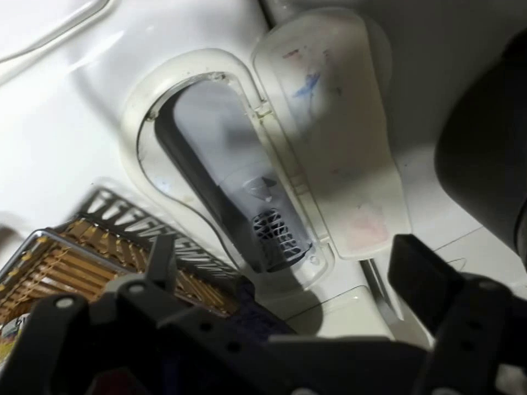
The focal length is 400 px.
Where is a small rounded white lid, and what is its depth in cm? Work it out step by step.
Position in the image: (332, 147)
Edge pixels: (293, 152), (385, 117)
Apparent size = √((385 - 293)² + (152 - 117)²) = 98 px
Real size ≈ 8.6 cm
Distance = focal length × real size / apparent size = 400 × 8.6 / 98 = 35.1 cm
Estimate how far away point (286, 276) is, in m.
0.50
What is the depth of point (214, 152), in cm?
37.2
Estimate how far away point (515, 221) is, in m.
0.33
